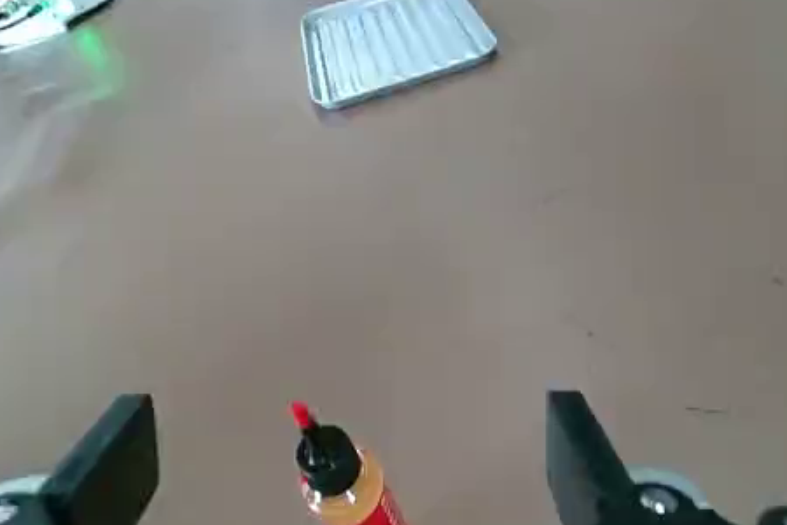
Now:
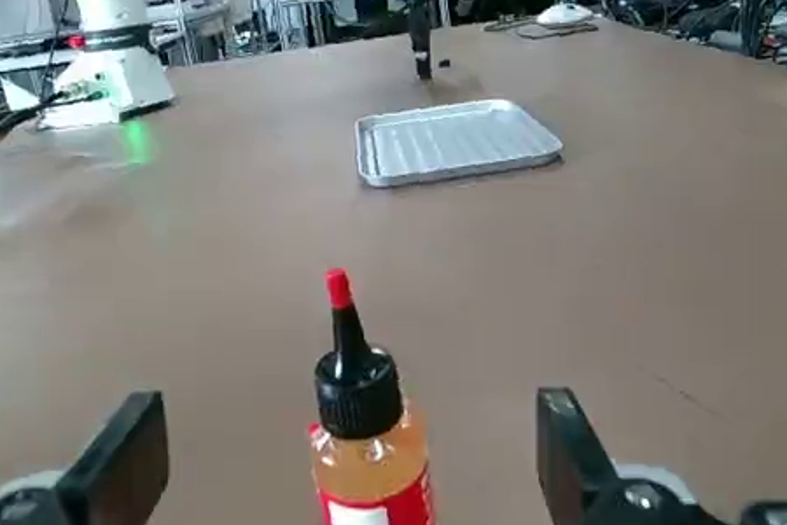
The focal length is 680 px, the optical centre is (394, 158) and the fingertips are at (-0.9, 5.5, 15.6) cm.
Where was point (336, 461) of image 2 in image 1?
[320, 508]
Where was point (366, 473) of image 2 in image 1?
[343, 513]
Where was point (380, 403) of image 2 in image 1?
[344, 472]
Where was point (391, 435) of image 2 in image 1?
[356, 484]
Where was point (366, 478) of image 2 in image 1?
[343, 516]
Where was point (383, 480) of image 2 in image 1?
[356, 514]
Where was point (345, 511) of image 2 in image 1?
out of view
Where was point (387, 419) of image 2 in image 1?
[351, 477]
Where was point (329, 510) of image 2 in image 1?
out of view
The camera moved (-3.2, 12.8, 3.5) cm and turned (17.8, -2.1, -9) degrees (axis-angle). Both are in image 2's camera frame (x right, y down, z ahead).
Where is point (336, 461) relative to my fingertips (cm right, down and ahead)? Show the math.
In image 1: (320, 508)
Lens distortion: small
Corrected for the turn = (320, 508) rotated by (-17.8, 2.1, 9) degrees = (243, 814)
Parallax in y = 814 - 461 = 353 px
Pixels from centre = 814 - 158 = 656 px
Depth = (focal length * move down - pixels from centre * move ahead) / parallax = (680 * 12.8 - 656 * 3.5) / 353 = (8704 - 2296) / 353 = 6408 / 353 = 18.2 cm
Right of the camera = (x - centre x) * depth / focal length = (336 - 394) * 18.2 / 680 = -1.6 cm
Down from the camera = (y - centre y) * depth / focal length = (461 - 158) * 18.2 / 680 = 8.1 cm
From the fingertips = (right, down, depth) - fingertips = (-1.6, 8.1, 18.2) - (-0.9, 5.5, 15.6) = (-0.7, 2.6, 2.6) cm
If I closed now, would that point be between the fingertips? no
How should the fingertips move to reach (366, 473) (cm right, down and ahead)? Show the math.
In image 1: (343, 513)
Lens distortion: small
Corrected for the turn = (343, 513) rotated by (-17.8, 2.1, 9) degrees = (270, 828)
Parallax in y = 828 - 473 = 355 px
Pixels from centre = 828 - 158 = 670 px
Depth = (focal length * move down - pixels from centre * move ahead) / parallax = (680 * 12.8 - 670 * 3.5) / 355 = (8704 - 2345) / 355 = 6359 / 355 = 17.9 cm
Right of the camera = (x - centre x) * depth / focal length = (366 - 394) * 17.9 / 680 = -0.7 cm
Down from the camera = (y - centre y) * depth / focal length = (473 - 158) * 17.9 / 680 = 8.3 cm
From the fingertips = (right, down, depth) - fingertips = (-0.7, 8.3, 17.9) - (-0.9, 5.5, 15.6) = (0.2, 2.8, 2.3) cm
If I closed now, would that point be between the fingertips? no
